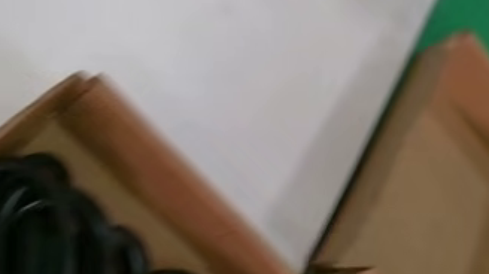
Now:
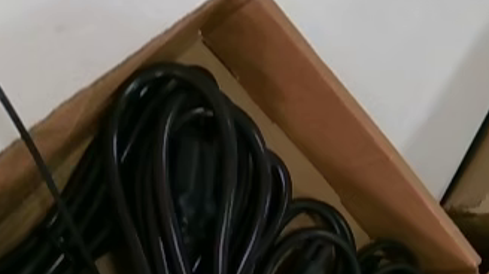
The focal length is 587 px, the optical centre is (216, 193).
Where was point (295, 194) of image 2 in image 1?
[156, 266]
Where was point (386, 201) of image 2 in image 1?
[245, 268]
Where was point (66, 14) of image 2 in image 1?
out of view
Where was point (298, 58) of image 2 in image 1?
[143, 141]
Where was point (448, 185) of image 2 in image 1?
[317, 239]
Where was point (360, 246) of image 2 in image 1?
out of view
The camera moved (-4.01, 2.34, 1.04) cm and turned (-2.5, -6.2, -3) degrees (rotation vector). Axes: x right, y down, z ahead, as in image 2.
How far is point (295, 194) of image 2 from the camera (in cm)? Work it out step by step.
Same point in image 1: (156, 266)
Lens distortion: small
Without the rotation = (156, 266) rotated by (2.5, 6.2, 3) degrees = (217, 238)
Disparity in x = 217 - 295 = -78 px
Pixels from centre = 217 - 216 = 1 px
Depth = (focal length * move right - pixels from centre * move ahead) / disparity = (587 * (-4.01) - 1 * 1.04) / (-78) = (-2353.87 - 1.04) / (-78) = -2354.91 / (-78) = 30.2 cm
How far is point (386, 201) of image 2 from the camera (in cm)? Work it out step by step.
Same point in image 1: (245, 268)
Lens distortion: small
Without the rotation = (245, 268) rotated by (2.5, 6.2, 3) degrees = (306, 246)
Disparity in x = 306 - 386 = -80 px
Pixels from centre = 306 - 216 = 90 px
Depth = (focal length * move right - pixels from centre * move ahead) / disparity = (587 * (-4.01) - 90 * 1.04) / (-80) = (-2353.87 - 93.6) / (-80) = -2447.47 / (-80) = 30.6 cm
